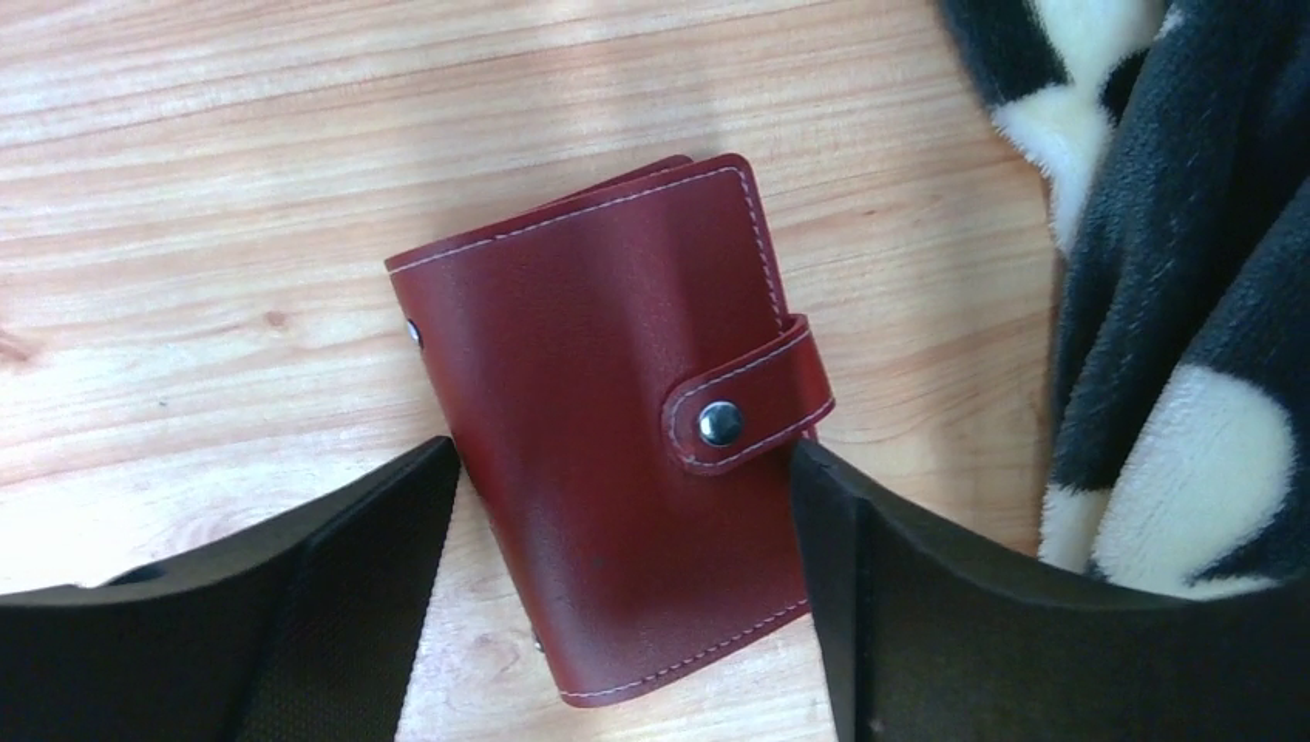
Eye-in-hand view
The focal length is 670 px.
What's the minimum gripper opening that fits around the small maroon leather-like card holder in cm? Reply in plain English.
The true width of the small maroon leather-like card holder is 7.5 centimeters.

